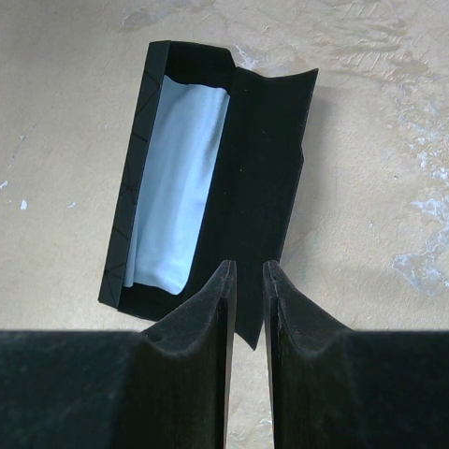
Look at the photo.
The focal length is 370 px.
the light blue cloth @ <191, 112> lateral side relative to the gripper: Left
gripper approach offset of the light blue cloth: 12.4 cm
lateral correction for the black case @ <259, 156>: Right 0.6 cm
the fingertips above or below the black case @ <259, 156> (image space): Below
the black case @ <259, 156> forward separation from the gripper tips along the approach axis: 9.5 cm
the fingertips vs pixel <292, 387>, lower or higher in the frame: Higher
